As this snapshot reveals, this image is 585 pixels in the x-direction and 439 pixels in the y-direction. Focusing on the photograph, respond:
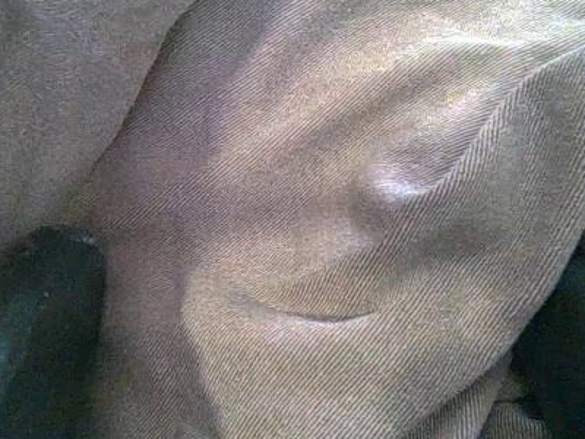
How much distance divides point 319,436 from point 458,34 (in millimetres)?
64

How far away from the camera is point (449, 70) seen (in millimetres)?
87

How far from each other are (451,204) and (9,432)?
0.189ft

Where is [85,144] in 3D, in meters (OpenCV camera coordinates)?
(-0.031, -0.011, 0.088)

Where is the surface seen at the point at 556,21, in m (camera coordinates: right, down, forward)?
(0.038, -0.029, 0.088)

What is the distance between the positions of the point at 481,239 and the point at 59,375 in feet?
0.189

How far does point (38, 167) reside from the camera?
0.264 feet

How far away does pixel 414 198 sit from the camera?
78 millimetres

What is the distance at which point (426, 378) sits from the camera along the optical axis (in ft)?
0.252

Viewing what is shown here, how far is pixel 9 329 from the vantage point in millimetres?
68

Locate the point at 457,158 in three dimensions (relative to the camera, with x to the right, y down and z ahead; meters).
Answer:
(0.021, -0.008, 0.079)

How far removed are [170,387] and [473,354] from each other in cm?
4.2

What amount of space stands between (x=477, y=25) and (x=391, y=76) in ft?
0.058

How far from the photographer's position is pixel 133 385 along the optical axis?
0.089 metres

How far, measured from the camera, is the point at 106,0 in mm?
72

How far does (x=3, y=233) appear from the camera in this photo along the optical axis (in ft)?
0.258

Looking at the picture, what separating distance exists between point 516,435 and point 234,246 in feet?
0.160

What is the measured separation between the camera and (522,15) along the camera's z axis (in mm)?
92
